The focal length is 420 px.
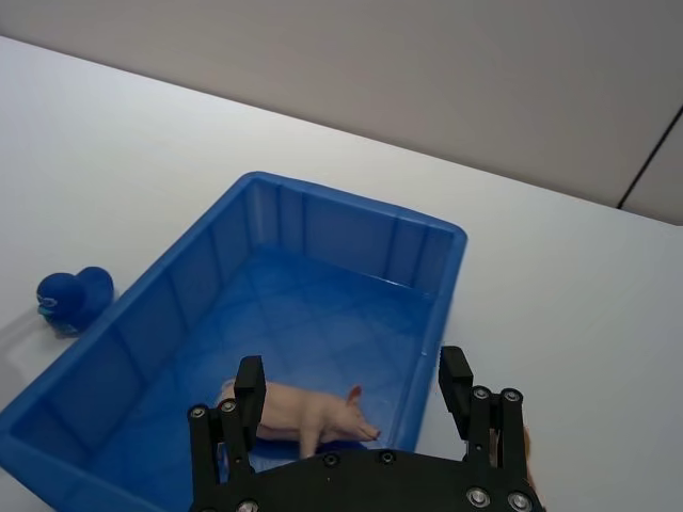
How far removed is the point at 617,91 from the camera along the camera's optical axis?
401 millimetres

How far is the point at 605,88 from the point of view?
40.4 centimetres

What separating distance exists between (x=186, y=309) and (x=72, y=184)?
9.73 inches

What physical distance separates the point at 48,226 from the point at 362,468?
40.0 cm

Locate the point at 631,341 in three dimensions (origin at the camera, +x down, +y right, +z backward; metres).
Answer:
(0.068, 0.233, -0.332)

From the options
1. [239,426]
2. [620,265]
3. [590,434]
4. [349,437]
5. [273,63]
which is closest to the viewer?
[239,426]

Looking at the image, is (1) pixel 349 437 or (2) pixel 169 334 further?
(2) pixel 169 334

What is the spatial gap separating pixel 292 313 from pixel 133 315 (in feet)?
0.384

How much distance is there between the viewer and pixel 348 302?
0.334m

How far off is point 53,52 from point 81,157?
0.307m

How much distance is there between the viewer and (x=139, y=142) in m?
0.490

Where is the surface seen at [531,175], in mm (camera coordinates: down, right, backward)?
(-95, 225, -488)

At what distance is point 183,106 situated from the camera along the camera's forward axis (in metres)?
0.558

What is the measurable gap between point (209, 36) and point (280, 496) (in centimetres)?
58.5

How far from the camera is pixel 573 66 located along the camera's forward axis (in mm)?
404

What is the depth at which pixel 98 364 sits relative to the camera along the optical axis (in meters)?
0.225

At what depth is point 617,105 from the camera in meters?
0.409

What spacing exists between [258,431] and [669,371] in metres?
0.304

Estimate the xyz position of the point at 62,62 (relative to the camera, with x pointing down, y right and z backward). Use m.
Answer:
(-0.288, -0.411, -0.618)

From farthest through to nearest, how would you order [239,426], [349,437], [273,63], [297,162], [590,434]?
[273,63] → [297,162] → [590,434] → [349,437] → [239,426]

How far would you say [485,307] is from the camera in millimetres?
345

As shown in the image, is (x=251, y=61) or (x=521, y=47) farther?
(x=251, y=61)

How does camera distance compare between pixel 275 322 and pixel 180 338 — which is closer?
pixel 180 338
